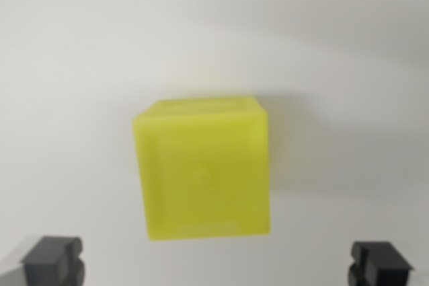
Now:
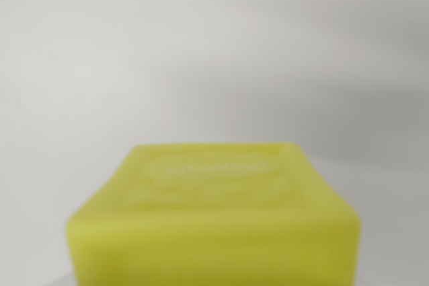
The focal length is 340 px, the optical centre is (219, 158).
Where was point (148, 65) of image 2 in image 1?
[96, 60]
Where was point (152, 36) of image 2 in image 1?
[99, 17]
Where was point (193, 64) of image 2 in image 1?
[164, 57]
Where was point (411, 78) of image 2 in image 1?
out of view
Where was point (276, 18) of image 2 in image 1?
out of view
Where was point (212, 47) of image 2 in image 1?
[189, 29]
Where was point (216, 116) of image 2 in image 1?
hidden
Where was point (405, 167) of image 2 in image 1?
out of view
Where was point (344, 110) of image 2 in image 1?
[387, 115]
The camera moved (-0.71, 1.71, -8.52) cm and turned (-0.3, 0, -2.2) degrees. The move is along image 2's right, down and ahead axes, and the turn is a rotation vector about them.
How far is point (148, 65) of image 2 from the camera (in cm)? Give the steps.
Same point in image 1: (96, 60)
Lens distortion: small
Without the rotation = (96, 60) rotated by (0.3, 0, 2.2) degrees = (100, 53)
Parallax in x = 100 - 148 = -48 px
Pixels from centre = 100 - 219 = -119 px
Depth = (focal length * move right - pixels from centre * move ahead) / parallax = (340 * (-0.71) - (-119) * (-8.52)) / (-48) = (-241.4 - 1013.88) / (-48) = -1255.28 / (-48) = 26.2 cm
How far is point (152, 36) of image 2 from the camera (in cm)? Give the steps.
Same point in image 1: (99, 17)
Lens distortion: small
Without the rotation = (99, 17) rotated by (0.3, 0, 2.2) degrees = (104, 10)
Parallax in x = 104 - 152 = -48 px
Pixels from centre = 104 - 219 = -115 px
Depth = (focal length * move right - pixels from centre * move ahead) / parallax = (340 * (-0.71) - (-115) * (-8.52)) / (-48) = (-241.4 - 979.8) / (-48) = -1221.2 / (-48) = 25.4 cm
